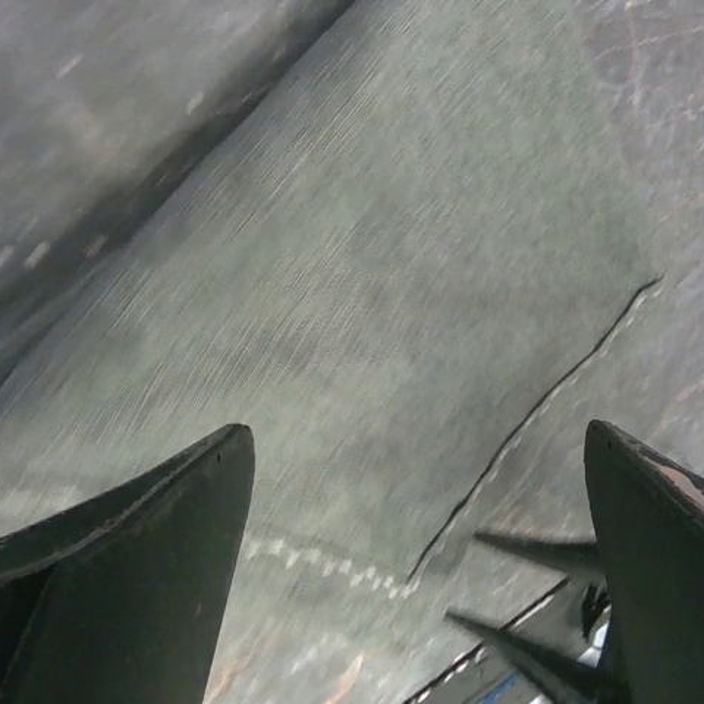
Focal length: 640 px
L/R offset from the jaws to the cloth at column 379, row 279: 1.4 cm left
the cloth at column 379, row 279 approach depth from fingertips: 8.8 cm
